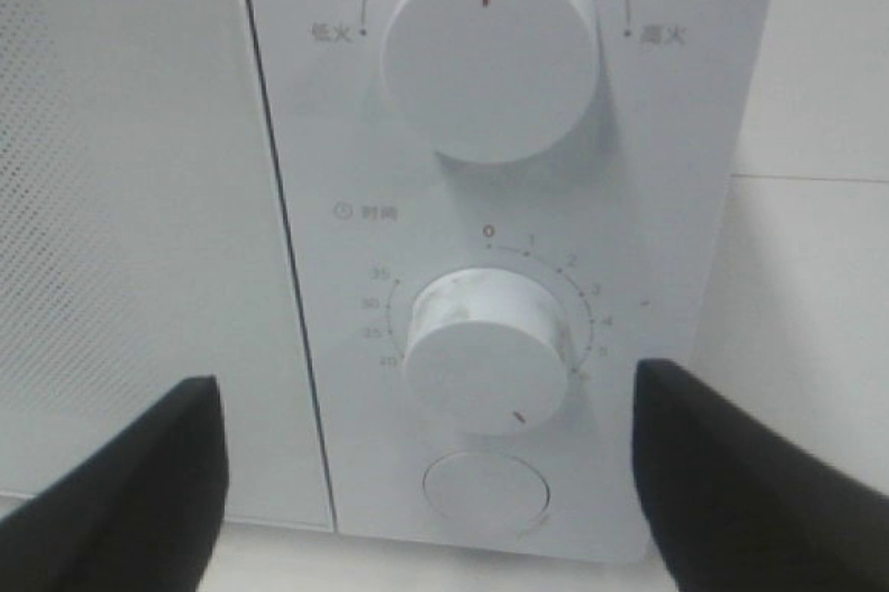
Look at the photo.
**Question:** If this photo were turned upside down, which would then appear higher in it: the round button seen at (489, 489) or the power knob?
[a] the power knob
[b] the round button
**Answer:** [b] the round button

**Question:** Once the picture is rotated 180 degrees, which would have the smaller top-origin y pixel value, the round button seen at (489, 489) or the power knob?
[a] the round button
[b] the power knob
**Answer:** [a] the round button

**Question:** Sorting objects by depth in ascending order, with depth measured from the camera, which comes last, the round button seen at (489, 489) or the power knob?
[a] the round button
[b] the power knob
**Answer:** [a] the round button

